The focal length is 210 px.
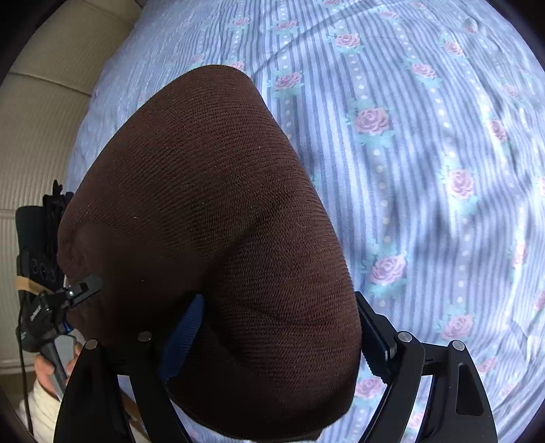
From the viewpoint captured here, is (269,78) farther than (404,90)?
Yes

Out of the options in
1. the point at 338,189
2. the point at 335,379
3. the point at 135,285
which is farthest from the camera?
the point at 338,189

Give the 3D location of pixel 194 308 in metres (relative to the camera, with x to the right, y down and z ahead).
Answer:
(-0.037, 0.035, 0.089)

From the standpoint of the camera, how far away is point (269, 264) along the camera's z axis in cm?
8.1

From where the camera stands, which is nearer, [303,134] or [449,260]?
[449,260]

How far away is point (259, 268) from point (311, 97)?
0.13m

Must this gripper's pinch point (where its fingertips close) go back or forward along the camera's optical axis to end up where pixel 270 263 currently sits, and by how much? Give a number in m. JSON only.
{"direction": "back", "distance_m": 0.048}

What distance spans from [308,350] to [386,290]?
2.73 inches

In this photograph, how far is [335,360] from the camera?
2.81 inches

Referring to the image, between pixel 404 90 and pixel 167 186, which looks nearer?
pixel 167 186

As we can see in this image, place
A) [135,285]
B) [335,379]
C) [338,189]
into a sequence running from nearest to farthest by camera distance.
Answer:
1. [335,379]
2. [135,285]
3. [338,189]

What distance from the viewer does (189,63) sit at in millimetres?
183

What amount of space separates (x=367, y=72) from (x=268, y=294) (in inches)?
6.56

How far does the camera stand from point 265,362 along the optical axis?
7.4 centimetres

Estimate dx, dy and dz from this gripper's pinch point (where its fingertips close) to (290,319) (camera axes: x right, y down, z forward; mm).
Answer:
(5, -3, -52)

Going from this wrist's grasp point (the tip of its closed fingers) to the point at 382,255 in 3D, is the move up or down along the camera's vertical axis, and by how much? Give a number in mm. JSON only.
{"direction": "up", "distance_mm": 23}

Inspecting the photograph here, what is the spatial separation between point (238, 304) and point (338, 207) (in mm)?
81

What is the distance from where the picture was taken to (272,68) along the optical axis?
0.14 meters

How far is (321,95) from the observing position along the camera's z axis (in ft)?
0.41

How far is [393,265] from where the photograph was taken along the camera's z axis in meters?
0.11

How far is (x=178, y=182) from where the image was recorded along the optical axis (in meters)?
0.08

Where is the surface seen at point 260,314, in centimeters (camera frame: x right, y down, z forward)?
(-0.5, 3.3, 8.1)

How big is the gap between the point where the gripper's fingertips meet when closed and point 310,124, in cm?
11.4

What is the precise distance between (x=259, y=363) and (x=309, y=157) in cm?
12.0

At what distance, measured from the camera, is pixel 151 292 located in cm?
9.3

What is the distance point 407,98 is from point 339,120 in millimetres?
57

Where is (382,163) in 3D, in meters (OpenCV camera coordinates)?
(0.067, -0.043, 0.113)
